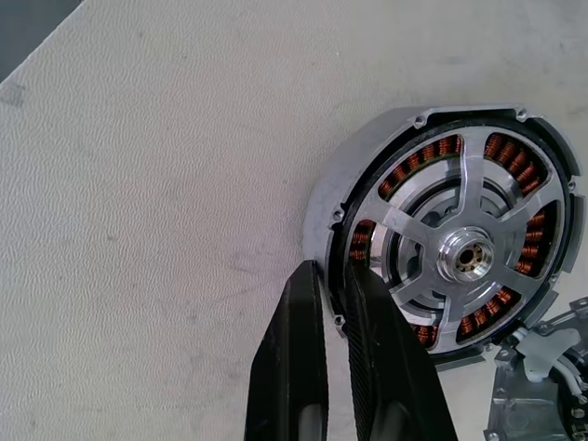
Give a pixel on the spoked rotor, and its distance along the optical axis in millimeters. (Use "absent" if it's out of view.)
(463, 257), 106 mm
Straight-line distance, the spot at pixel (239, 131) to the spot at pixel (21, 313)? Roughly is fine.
94 mm.
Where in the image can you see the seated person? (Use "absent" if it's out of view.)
absent
